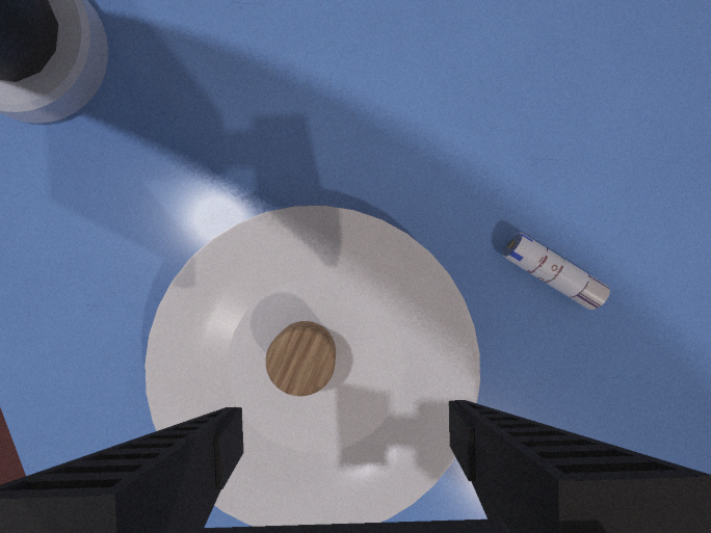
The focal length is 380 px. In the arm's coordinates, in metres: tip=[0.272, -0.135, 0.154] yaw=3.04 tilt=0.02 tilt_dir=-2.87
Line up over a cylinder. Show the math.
Cylinder: at (301, 358)
Going straight down, the gripper lands at: (344, 360)
Error right in the picture ≈ -0.024 m
Error up in the picture ≈ 0.009 m
Picture right, in the arm's axes = (cos(yaw), sin(yaw)) = (cos(3.04), sin(3.04)) = (-0.995, 0.101)
Picture up, in the arm's axes = (-sin(yaw), cos(yaw)) = (-0.101, -0.995)
Move = error right × picture right + error up × picture up = -0.024 × (-0.995, 0.101) + 0.009 × (-0.101, -0.995) = (0.023, -0.011) m
Goal = tip + move = (0.272, -0.135) + (0.023, -0.011) = (0.295, -0.146) m
Length of the move = √(0.023² + (-0.011)²) = 0.025 m
Lined up already (within 0.02 m)? 0.025 ≥ 0.02, so no
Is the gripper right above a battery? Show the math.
Battery: at (556, 271)
Going straight down, the gripper lands at: (344, 360)
Error right in the picture ≈ 0.130 m
Error up in the picture ≈ 0.053 m
Picture right, in the arm's axes = (cos(yaw), sin(yaw)) = (cos(3.04), sin(3.04)) = (-0.995, 0.101)
Picture up, in the arm's axes = (-sin(yaw), cos(yaw)) = (-0.101, -0.995)
Move = error right × picture right + error up × picture up = 0.130 × (-0.995, 0.101) + 0.053 × (-0.101, -0.995) = (-0.135, -0.040) m
Goal = tip + move = (0.272, -0.135) + (-0.135, -0.040) = (0.137, -0.175) m
Length of the move = √((-0.135)² + (-0.040)²) = 0.141 m
Lined up (within 0.02 m)? 0.141 ≥ 0.02, so no
